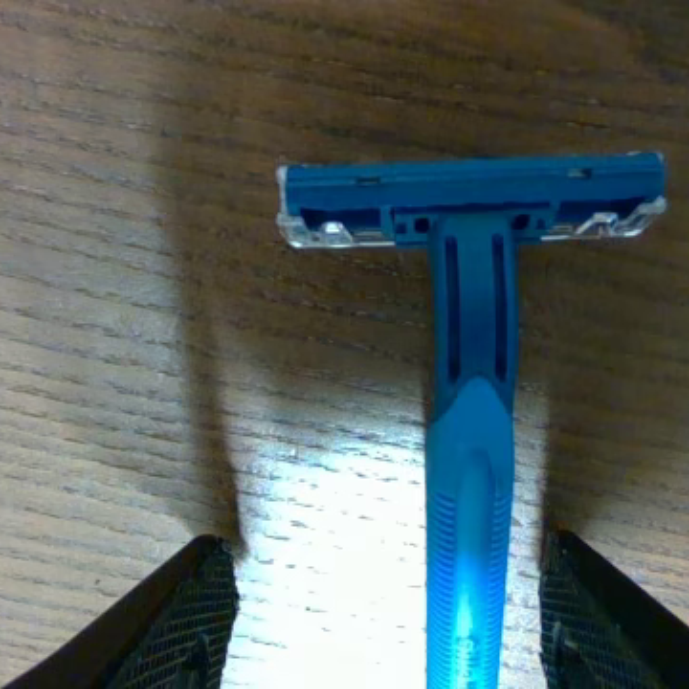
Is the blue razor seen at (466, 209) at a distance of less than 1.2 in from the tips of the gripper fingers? no
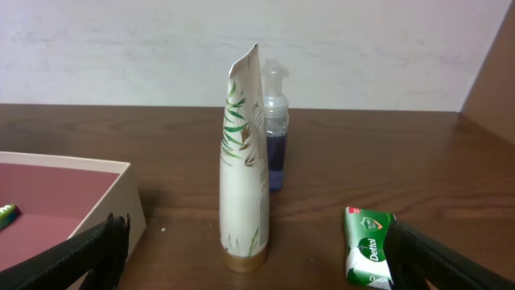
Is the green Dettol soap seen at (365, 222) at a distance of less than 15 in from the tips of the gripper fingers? yes
